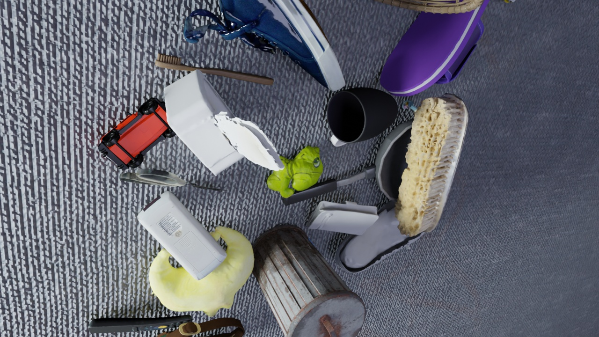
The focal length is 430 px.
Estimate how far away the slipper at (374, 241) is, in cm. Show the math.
Edge pixels: (342, 269), (398, 222)
Real size parallel to the image plane ≈ 14.7 cm
Apparent size = √((398 − 342)² + (269 − 222)²) = 73 px
Depth = focal length × real size ÷ apparent size = 430 × 14.7 ÷ 73 = 86.6 cm
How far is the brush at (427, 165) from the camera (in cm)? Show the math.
Edge pixels: (445, 94), (416, 235)
Real size parallel to the image plane ≈ 25.3 cm
Apparent size = √((445 − 416)² + (235 − 94)²) = 144 px
Depth = focal length × real size ÷ apparent size = 430 × 25.3 ÷ 144 = 75.5 cm
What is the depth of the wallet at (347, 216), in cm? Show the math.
Edge pixels: (312, 212), (376, 220)
Real size parallel to the image plane ≈ 11.7 cm
Apparent size = √((376 − 312)² + (220 − 212)²) = 64 px
Depth = focal length × real size ÷ apparent size = 430 × 11.7 ÷ 64 = 78.6 cm
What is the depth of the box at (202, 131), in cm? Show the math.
Edge pixels: (173, 82), (232, 164)
Real size parallel to the image plane ≈ 12.3 cm
Apparent size = √((232 − 173)² + (164 − 82)²) = 101 px
Depth = focal length × real size ÷ apparent size = 430 × 12.3 ÷ 101 = 52.4 cm
